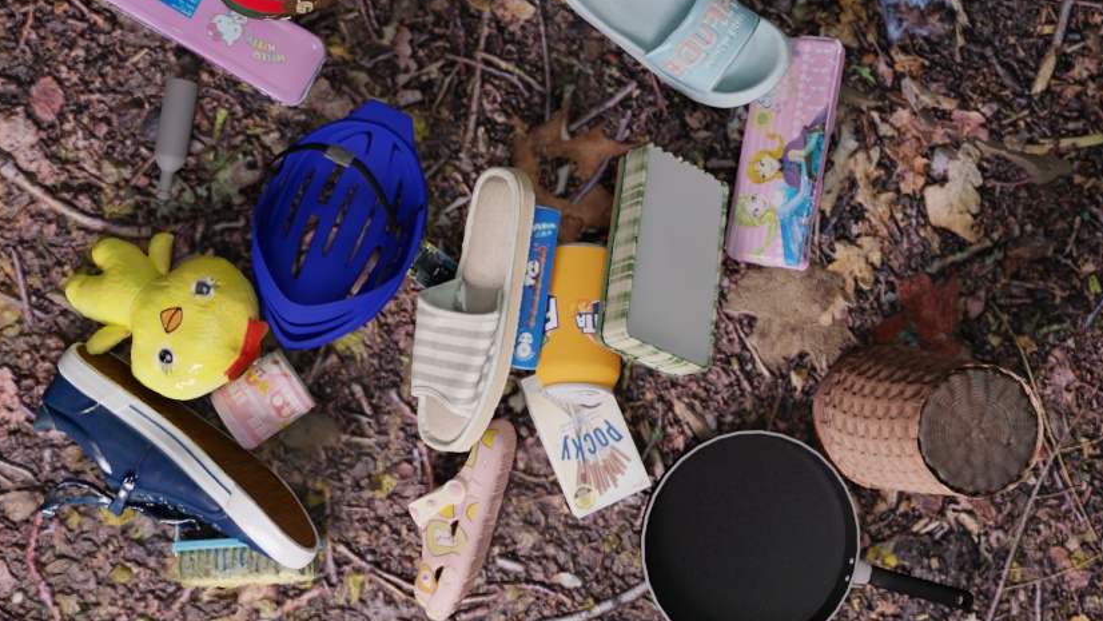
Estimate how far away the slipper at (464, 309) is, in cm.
113.6
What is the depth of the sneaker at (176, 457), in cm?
110.3
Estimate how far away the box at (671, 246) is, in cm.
116.2
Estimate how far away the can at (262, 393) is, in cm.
114.3
